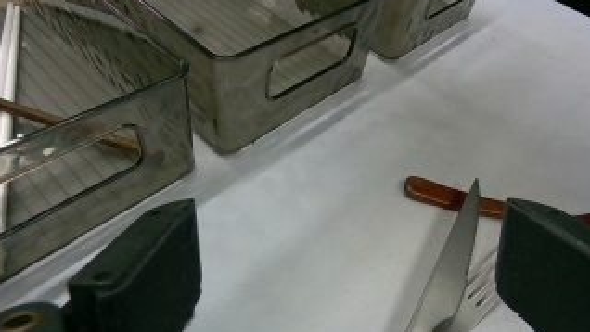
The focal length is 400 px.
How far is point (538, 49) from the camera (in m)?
0.420
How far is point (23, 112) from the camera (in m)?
0.249
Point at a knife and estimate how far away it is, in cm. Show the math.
Location: (440, 297)
Opposite edges: (421, 297), (455, 312)
Apparent size = √((455 − 421)² + (312 − 297)²) = 37 px
True size ≈ 2.0 cm
Distance from the camera = focal length × true size ÷ apparent size = 400 × 2.0 ÷ 37 = 21.6 cm
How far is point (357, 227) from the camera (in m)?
0.250
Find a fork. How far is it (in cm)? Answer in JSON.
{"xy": [479, 295], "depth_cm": 23.3}
